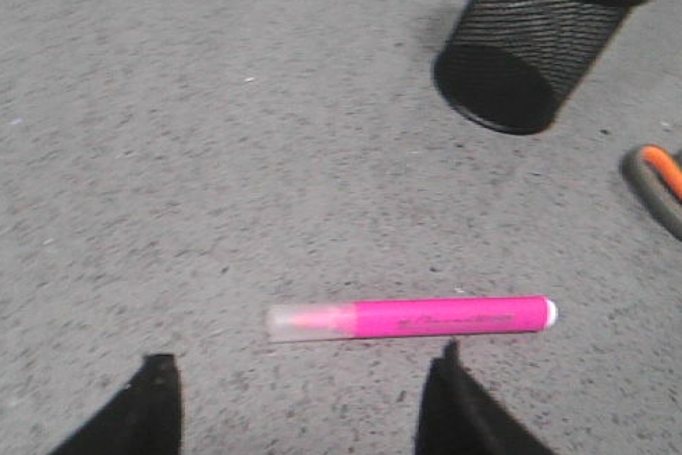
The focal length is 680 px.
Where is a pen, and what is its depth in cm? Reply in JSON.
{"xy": [462, 313], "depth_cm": 29.5}
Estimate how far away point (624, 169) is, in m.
0.41
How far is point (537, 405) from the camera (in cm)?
28.9
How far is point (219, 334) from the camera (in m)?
0.28
